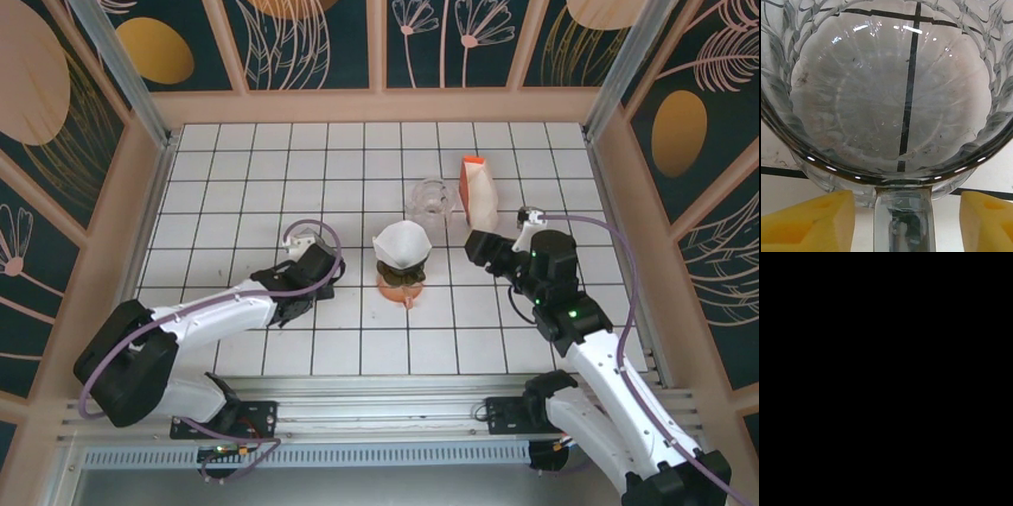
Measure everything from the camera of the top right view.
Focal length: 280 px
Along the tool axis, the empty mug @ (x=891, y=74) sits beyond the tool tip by 9 centimeters.
